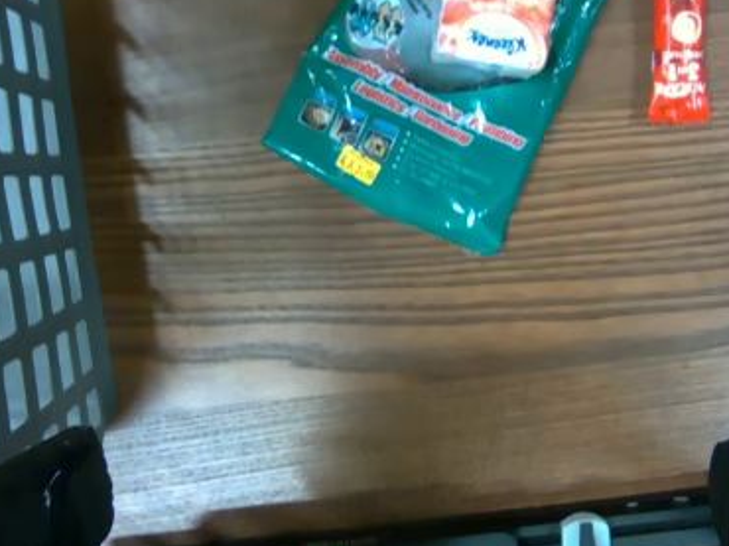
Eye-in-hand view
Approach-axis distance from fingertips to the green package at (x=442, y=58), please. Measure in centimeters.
25.6
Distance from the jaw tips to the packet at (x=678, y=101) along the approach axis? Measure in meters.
0.270
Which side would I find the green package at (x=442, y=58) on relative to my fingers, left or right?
right
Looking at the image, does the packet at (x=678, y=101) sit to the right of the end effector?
yes
